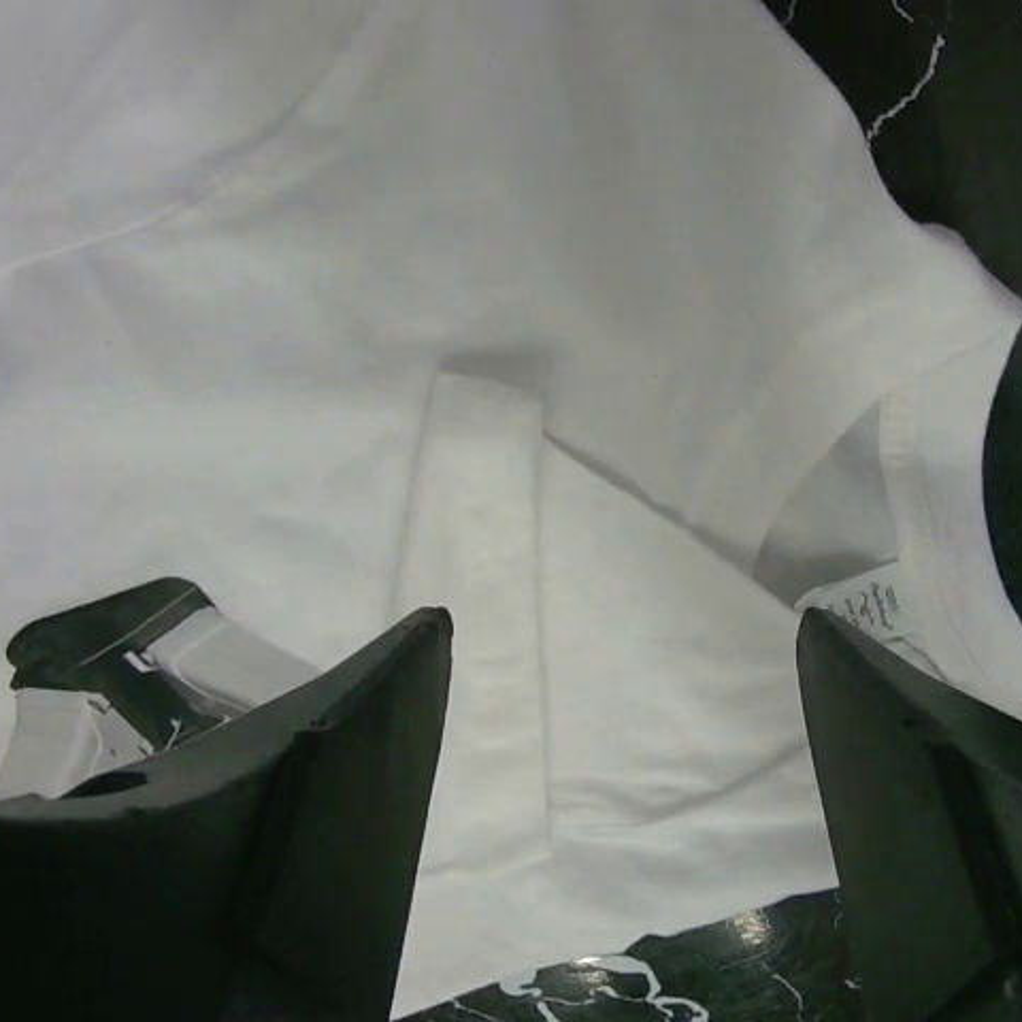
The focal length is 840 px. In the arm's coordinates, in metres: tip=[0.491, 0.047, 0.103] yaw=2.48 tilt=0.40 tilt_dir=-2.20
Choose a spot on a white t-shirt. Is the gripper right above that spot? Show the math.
White t-shirt: pixel (256, 235)
Where the gripper would land: (629, 443)
Error right in the image ≈ -0.090 m
Error up in the image ≈ 0.057 m
Image right, in the arm's axes = (cos(yaw), sin(yaw)) = (cos(2.48), sin(2.48)) = (-0.789, 0.614)
Image up, in the arm's axes = (-sin(yaw), cos(yaw)) = (-0.614, -0.789)
Move = error right × image right + error up × image up = -0.090 × (-0.789, 0.614) + 0.057 × (-0.614, -0.789) = (0.036, -0.100) m
Goal = tip + move = (0.491, 0.047) + (0.036, -0.100) = (0.527, -0.053) m
Length of the move = √(0.036² + (-0.100)²) = 0.106 m
Lined up (within 0.02 m)? 0.106 ≥ 0.02, so no
